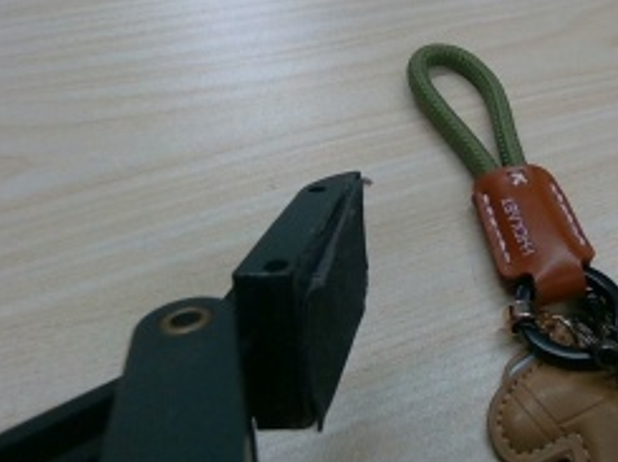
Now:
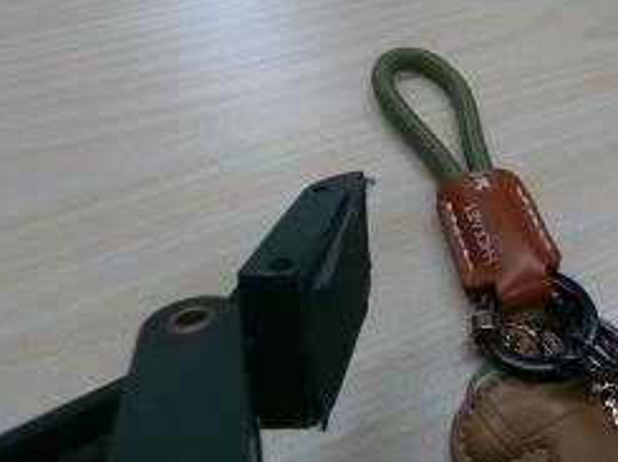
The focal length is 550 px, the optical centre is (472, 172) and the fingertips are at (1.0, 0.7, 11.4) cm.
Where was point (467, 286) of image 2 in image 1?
[504, 276]
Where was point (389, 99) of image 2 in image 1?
[425, 93]
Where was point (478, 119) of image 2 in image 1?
[511, 117]
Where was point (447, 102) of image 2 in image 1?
[480, 99]
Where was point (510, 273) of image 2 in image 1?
[547, 265]
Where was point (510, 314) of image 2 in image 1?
[545, 305]
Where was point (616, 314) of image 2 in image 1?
out of view
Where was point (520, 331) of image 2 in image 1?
[556, 321]
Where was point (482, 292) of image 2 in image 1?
[518, 283]
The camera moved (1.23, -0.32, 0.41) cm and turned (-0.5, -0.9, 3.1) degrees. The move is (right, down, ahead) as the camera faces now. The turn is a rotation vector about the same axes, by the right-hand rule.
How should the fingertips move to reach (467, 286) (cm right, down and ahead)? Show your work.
Match in image 1: (504, 276)
Lens distortion: small
With the camera's turn undone = (504, 276) rotated by (0.5, 0.9, -3.1) degrees = (518, 269)
Parallax in x = 518 - 467 = 51 px
Pixels from centre = 518 - 472 = 46 px
Depth = (focal length * move right - pixels from centre * move ahead) / parallax = (550 * 1.23 - 46 * 0.41) / 51 = (676.5 - 18.86) / 51 = 657.64 / 51 = 12.9 cm
Right of the camera = (x - centre x) * depth / focal length = (467 - 472) * 12.9 / 550 = -0.1 cm
Down from the camera = (y - centre y) * depth / focal length = (286 - 172) * 12.9 / 550 = 2.7 cm
Offset = (right, down, depth) - fingertips = (-0.1, 2.7, 12.9) - (1.0, 0.7, 11.4) = (-1.1, 2.0, 1.5) cm
Between the fingers? no
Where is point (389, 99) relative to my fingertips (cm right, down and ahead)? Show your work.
Match in image 1: (425, 93)
Lens distortion: small
With the camera's turn undone = (425, 93) rotated by (0.5, 0.9, -3.1) degrees = (429, 91)
Parallax in x = 429 - 389 = 40 px
Pixels from centre = 429 - 472 = -43 px
Depth = (focal length * move right - pixels from centre * move ahead) / parallax = (550 * 1.23 - (-43) * 0.41) / 40 = (676.5 - (-17.63)) / 40 = 694.13 / 40 = 17.4 cm
Right of the camera = (x - centre x) * depth / focal length = (389 - 472) * 17.4 / 550 = -2.6 cm
Down from the camera = (y - centre y) * depth / focal length = (99 - 172) * 17.4 / 550 = -2.3 cm
Offset = (right, down, depth) - fingertips = (-2.6, -2.3, 17.4) - (1.0, 0.7, 11.4) = (-3.6, -3.0, 6.0) cm
Between the fingers? no
